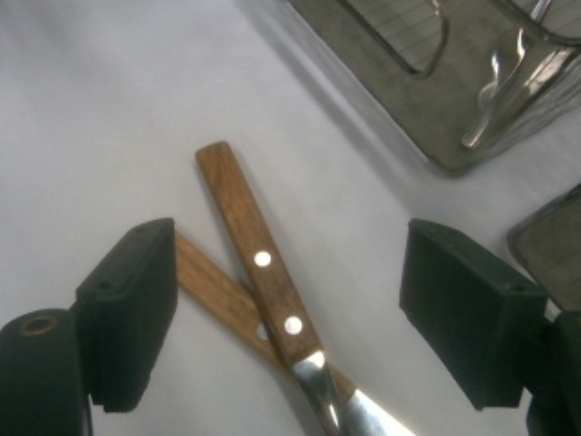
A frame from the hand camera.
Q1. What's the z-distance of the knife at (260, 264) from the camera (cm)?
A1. ~14.4 cm

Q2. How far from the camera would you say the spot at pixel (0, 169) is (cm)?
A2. ~17.1 cm

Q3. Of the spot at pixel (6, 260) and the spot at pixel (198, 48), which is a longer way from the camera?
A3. the spot at pixel (198, 48)

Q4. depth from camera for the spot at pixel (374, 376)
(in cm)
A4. ~14.8 cm

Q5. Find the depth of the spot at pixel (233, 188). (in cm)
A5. ~16.0 cm

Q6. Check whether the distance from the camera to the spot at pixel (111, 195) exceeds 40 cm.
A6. nope

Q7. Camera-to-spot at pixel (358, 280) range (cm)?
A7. ~16.2 cm

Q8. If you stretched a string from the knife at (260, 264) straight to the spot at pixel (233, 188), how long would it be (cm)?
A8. ~3.6 cm

